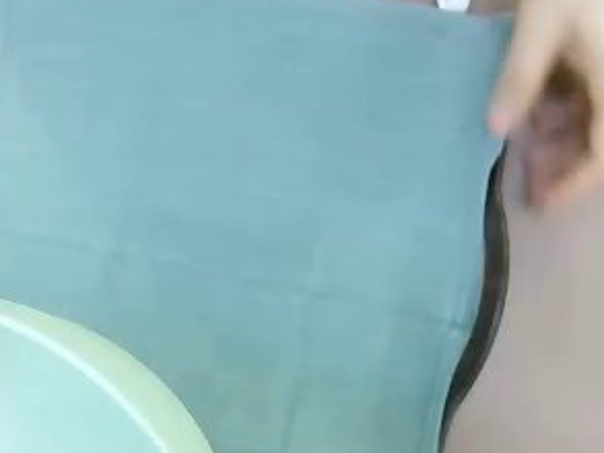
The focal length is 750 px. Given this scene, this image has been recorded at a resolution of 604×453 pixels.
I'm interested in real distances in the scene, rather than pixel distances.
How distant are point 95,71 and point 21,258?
4.67 inches

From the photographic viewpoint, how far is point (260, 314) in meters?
0.389

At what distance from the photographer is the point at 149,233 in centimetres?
40.5

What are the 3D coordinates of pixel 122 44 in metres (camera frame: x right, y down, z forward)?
(-0.102, -0.108, 0.420)

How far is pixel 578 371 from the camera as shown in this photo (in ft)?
1.229

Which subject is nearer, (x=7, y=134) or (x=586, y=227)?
(x=586, y=227)

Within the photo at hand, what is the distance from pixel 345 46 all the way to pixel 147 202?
0.454ft

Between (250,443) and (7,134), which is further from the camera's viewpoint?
(7,134)

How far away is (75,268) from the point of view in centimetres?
40.9

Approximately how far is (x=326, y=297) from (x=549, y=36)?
0.172 meters

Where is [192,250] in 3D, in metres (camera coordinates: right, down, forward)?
(-0.059, 0.012, 0.400)

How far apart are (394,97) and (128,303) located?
18.2cm

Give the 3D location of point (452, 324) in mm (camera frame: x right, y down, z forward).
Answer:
(75, 47, 366)

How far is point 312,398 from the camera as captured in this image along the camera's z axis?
380mm

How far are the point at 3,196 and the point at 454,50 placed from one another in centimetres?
27.1

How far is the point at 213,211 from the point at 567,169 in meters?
0.188

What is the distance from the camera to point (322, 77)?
0.402 meters

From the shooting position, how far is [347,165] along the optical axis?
39.8 cm

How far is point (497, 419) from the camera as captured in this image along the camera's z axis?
1.235ft

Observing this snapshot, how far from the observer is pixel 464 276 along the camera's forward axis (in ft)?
1.210
